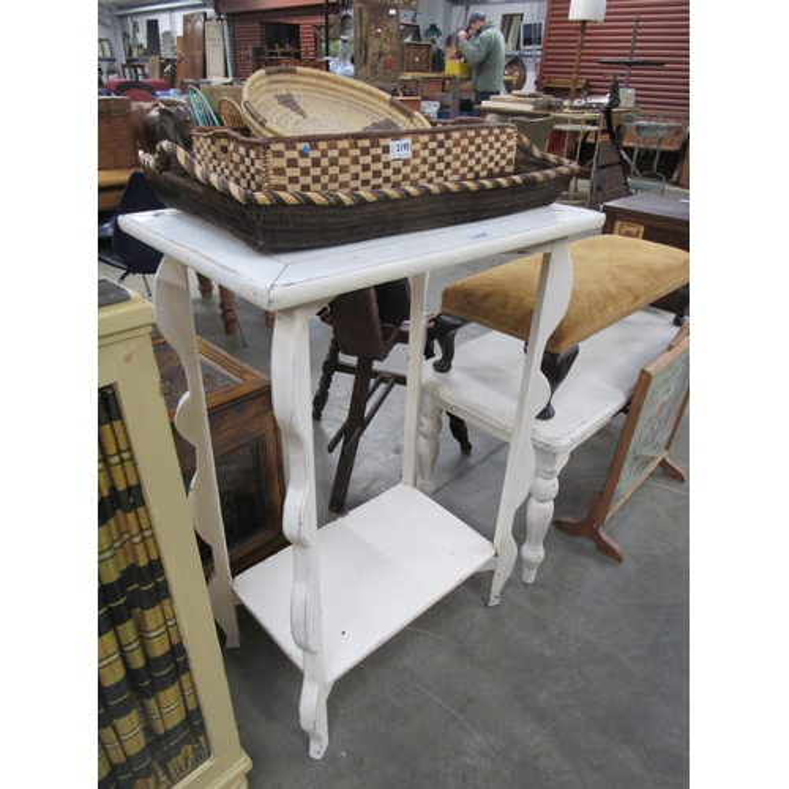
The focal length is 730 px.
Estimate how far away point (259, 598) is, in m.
1.273
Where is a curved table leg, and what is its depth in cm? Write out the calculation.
Pixel: (300, 513)
Endpoints: (287, 311), (316, 756)
Size in the image = √((316 - 287)² + (756 - 311)²) = 446 px
Physical size ≈ 56.1 cm
Depth = focal length × physical size / size in the image = 730 × 56.1 / 446 = 91.8 cm
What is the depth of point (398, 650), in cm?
141.4
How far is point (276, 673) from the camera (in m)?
1.360
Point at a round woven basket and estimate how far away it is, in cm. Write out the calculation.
Pixel: (319, 104)
Endpoints: (243, 97), (430, 122)
Size in the image = √((430 - 243)² + (122 - 97)²) = 189 px
Physical size ≈ 27.3 cm
Depth = focal length × physical size / size in the image = 730 × 27.3 / 189 = 105.4 cm
